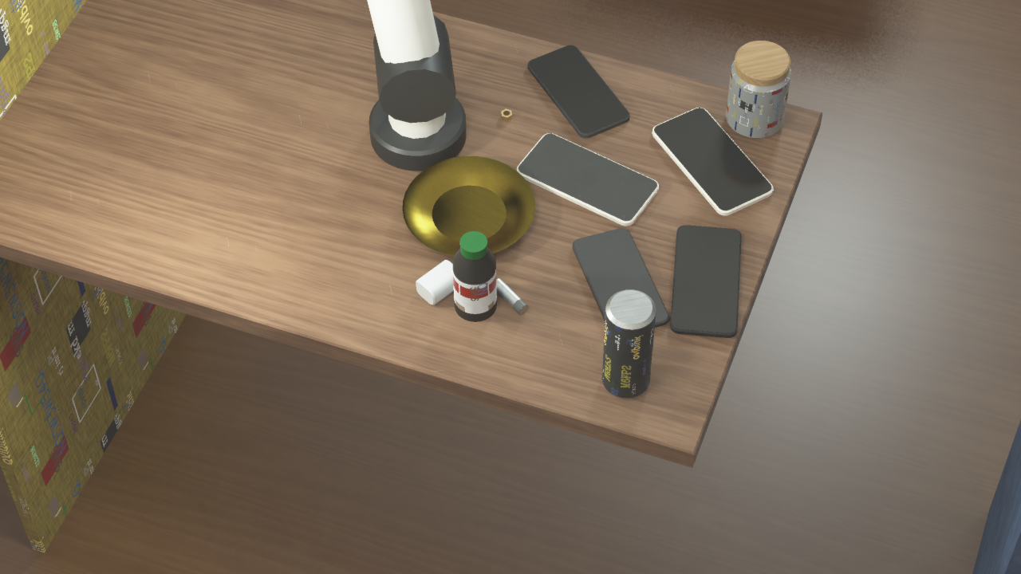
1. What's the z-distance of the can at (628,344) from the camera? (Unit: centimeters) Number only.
209
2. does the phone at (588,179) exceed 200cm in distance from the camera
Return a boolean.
true
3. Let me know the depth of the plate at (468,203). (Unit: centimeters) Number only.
234
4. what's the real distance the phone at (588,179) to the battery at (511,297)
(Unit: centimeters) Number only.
20
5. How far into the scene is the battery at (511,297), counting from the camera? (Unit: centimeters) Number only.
224
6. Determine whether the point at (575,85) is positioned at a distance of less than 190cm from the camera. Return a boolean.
false
